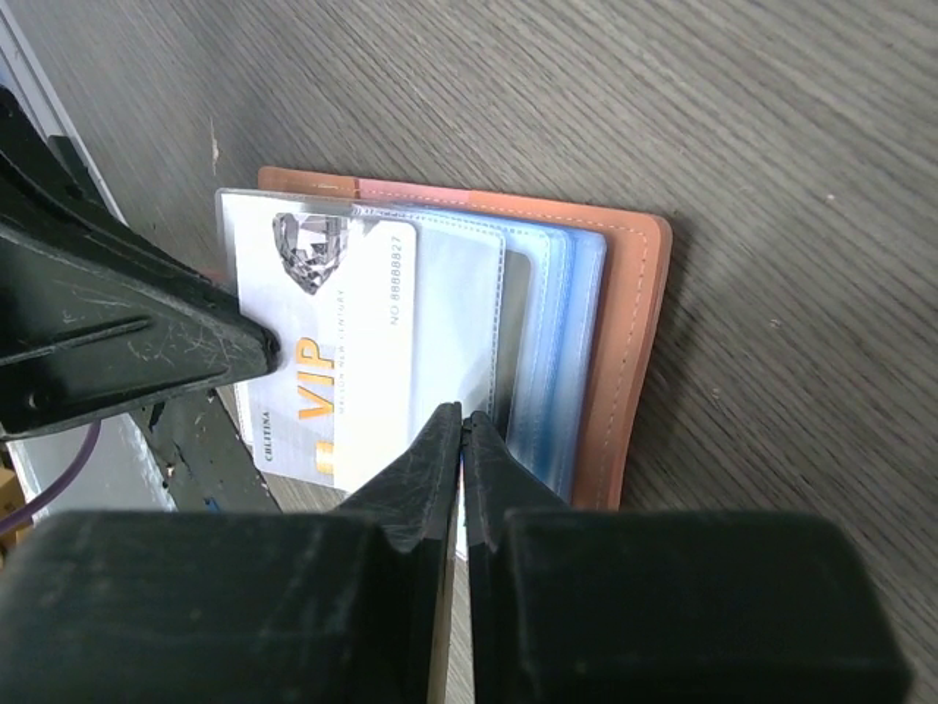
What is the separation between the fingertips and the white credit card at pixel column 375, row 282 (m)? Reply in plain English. The Euclidean distance from the gripper fingertips to the white credit card at pixel column 375, row 282 is 0.043m.
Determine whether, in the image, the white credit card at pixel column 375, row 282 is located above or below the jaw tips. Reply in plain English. In the image, the white credit card at pixel column 375, row 282 is above the jaw tips.
